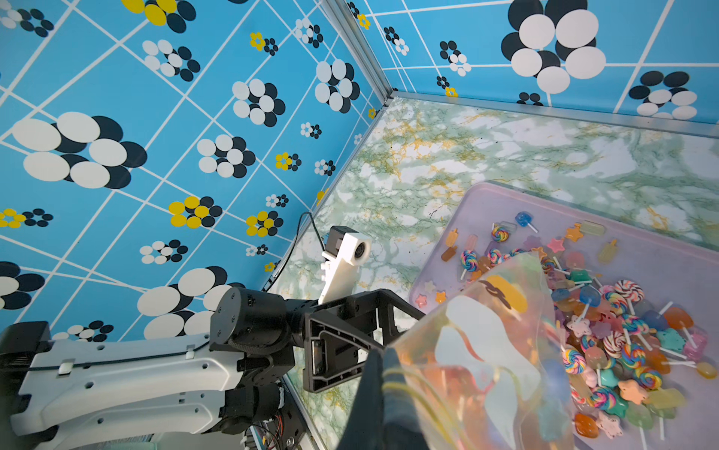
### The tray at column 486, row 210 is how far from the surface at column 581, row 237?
Roughly 5.6 inches.

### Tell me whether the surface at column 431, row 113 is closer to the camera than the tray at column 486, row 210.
No

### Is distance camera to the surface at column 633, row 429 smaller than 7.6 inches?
No

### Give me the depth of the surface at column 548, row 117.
18.9 inches, roughly.

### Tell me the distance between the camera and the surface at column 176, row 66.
I'd estimate 18.8 inches.

